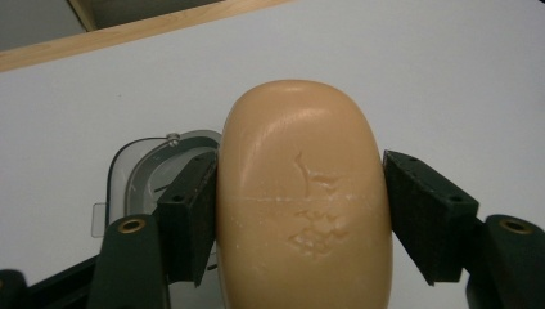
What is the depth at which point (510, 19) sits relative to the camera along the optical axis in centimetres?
38.3

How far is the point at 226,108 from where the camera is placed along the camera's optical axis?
11.14 inches

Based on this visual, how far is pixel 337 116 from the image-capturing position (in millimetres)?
93

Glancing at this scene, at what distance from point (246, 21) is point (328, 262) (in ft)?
1.174

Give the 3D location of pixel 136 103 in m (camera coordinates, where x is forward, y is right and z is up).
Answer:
(0.284, -0.139, 0.052)

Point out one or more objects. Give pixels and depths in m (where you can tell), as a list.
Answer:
- tan soap bar (302, 198): 0.082 m
- clear plastic soap dish (138, 169)

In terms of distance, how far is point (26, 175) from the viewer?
23.7 cm

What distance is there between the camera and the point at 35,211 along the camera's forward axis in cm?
22.0

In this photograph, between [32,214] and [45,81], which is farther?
[45,81]

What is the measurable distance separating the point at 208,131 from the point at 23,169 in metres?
0.176

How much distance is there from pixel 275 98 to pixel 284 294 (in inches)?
2.38

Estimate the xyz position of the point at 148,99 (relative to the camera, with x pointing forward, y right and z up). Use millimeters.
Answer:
(288, -128, 57)

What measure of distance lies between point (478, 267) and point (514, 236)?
0.034ft

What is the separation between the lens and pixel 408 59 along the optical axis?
0.332 meters

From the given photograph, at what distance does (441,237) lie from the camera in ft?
0.227

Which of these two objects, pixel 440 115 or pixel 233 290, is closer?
pixel 233 290

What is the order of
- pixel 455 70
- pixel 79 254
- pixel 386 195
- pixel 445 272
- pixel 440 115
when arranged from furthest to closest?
pixel 455 70 → pixel 440 115 → pixel 79 254 → pixel 386 195 → pixel 445 272

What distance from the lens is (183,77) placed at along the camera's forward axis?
0.306 meters
